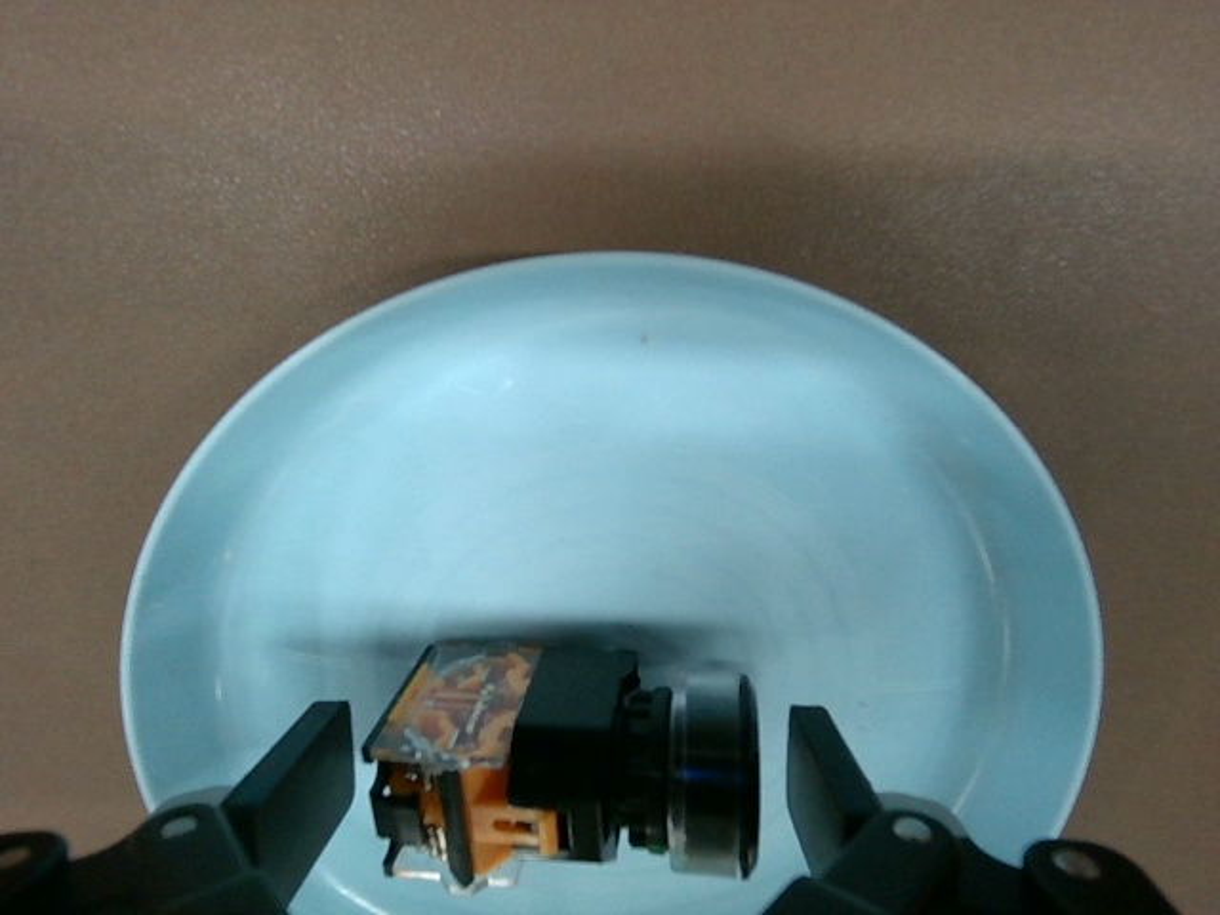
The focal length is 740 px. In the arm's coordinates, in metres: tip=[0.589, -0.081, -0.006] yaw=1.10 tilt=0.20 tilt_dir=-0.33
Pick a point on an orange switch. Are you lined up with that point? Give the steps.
Orange switch: pixel (553, 765)
Where the gripper would land: (569, 741)
Offset right in the image ≈ -0.001 m
Offset up in the image ≈ 0.023 m, after correcting for the viewing angle (in raw pixels, the point is below the landing spot)
Image right, in the arm's axes = (cos(yaw), sin(yaw)) = (cos(1.10), sin(1.10)) = (0.454, 0.891)
Image up, in the arm's axes = (-sin(yaw), cos(yaw)) = (-0.891, 0.454)
Move = offset right × image right + offset up × image up = -0.001 × (0.454, 0.891) + 0.023 × (-0.891, 0.454) = (-0.021, 0.010) m
New position = tip + move = (0.589, -0.081) + (-0.021, 0.010) = (0.568, -0.071) m
Length of the move = √((-0.021)² + 0.010²) = 0.023 m
Lined up (within 0.02 m)? 0.023 ≥ 0.02, so no
